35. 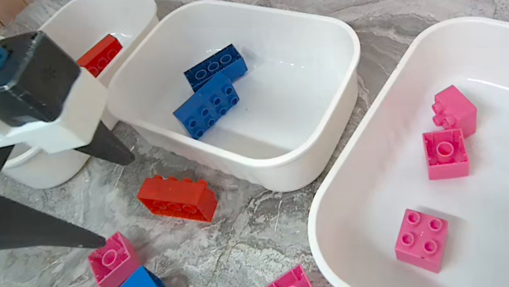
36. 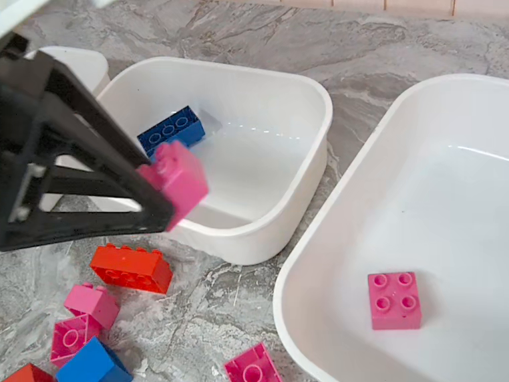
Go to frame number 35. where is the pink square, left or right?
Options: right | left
right
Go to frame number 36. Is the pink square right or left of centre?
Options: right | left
right
